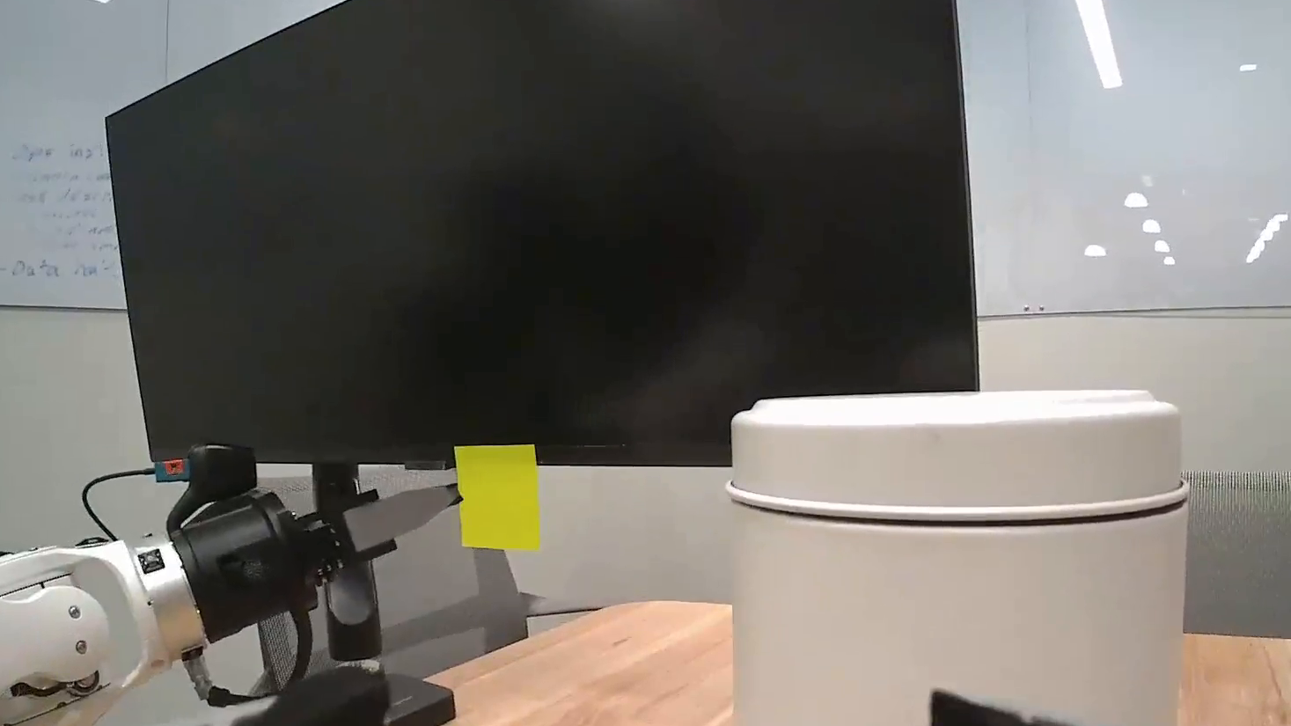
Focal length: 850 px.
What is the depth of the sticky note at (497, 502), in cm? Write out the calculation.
True size ≈ 7.6 cm
Edges: (495, 446), (499, 548)
Apparent size = √((499 - 495)² + (548 - 446)²) = 102 px
Depth = focal length · true size / apparent size = 850 · 7.6 / 102 = 63.3 cm
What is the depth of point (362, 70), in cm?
61.5
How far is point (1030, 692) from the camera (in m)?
0.252
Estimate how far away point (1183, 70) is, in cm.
228.1
